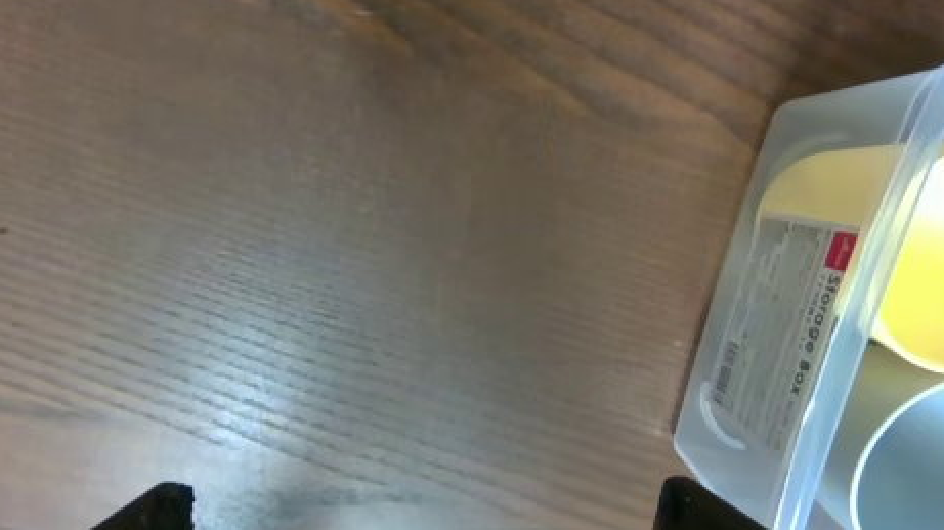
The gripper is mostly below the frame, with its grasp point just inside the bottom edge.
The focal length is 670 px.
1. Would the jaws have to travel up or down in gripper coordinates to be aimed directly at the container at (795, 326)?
Shift down.
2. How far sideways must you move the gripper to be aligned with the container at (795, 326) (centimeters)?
13.0 cm to the right, more or less.
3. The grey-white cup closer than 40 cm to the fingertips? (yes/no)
Yes.
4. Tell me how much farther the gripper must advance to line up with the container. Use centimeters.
12.3 cm in the pointing direction.
